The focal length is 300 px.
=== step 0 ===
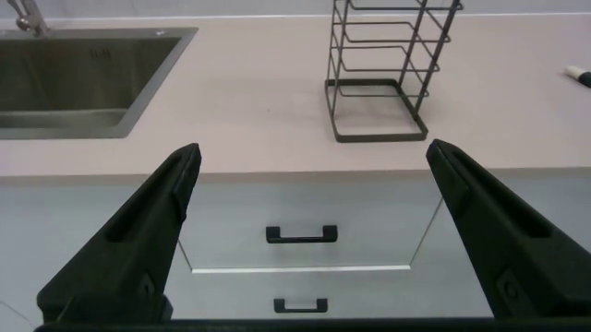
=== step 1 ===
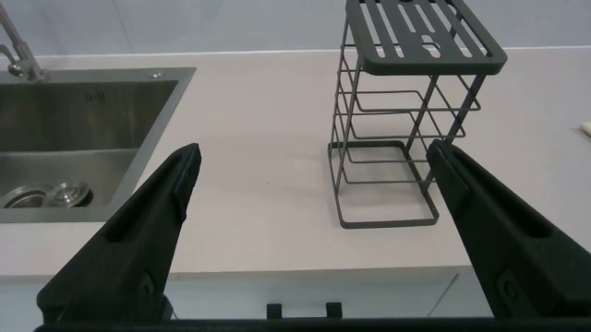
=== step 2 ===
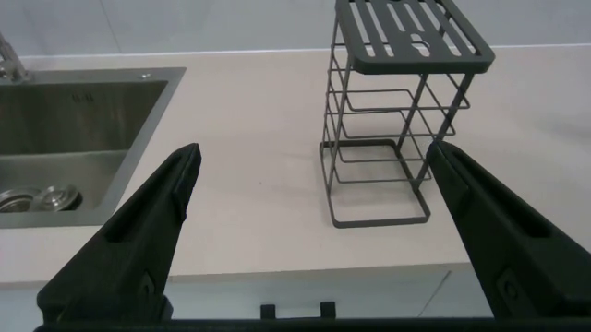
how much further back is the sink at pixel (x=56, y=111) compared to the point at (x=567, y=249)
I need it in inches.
21.5
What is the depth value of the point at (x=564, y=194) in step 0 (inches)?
15.5
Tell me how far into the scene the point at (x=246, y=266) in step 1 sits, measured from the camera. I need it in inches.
12.4
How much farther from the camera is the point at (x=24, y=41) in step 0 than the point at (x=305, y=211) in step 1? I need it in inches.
10.3
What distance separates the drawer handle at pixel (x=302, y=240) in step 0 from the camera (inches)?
16.6
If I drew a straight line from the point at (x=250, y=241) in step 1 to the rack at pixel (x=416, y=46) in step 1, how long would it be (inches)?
9.8
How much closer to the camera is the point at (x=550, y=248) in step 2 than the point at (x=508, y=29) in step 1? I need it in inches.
25.9
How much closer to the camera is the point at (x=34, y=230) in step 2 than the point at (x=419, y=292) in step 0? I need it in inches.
8.7
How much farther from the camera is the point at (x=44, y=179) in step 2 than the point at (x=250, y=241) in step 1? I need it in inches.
11.1
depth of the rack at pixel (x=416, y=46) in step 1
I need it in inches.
9.5
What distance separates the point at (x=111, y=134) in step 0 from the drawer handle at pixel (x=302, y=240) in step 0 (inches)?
11.1
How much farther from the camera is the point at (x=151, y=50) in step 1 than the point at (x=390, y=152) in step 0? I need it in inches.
14.0
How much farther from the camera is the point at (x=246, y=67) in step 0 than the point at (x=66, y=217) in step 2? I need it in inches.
6.6
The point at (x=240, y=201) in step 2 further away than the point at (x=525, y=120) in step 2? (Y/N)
N
